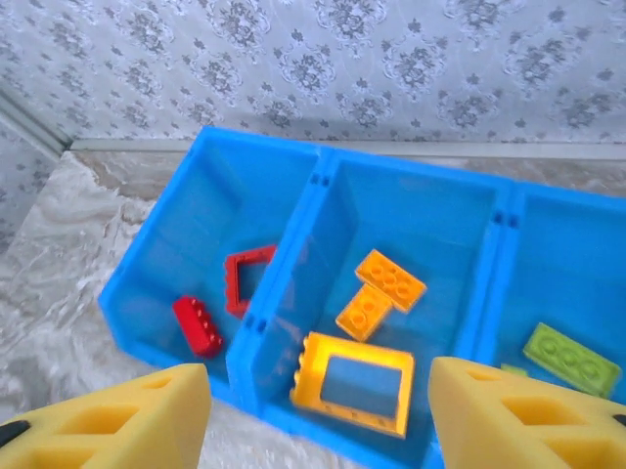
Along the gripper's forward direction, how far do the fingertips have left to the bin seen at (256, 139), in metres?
0.310
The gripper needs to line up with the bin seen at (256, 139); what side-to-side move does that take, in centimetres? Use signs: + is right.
-5.6
